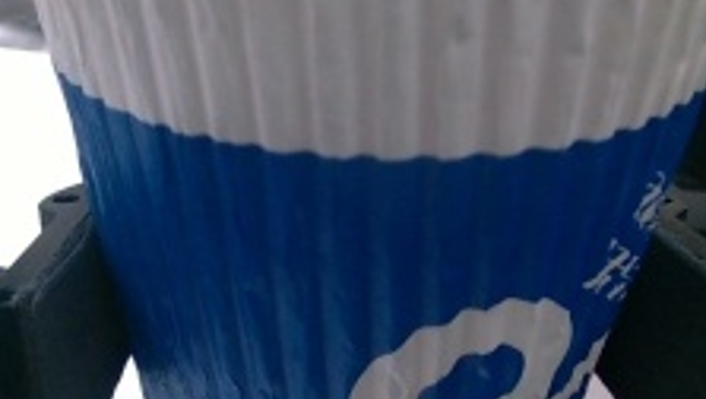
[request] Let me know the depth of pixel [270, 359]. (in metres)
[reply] 0.069m, roughly.
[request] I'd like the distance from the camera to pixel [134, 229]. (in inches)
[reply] The depth is 2.8in.
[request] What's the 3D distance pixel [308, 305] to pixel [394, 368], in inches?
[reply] That's roughly 0.4in.
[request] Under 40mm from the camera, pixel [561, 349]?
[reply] no
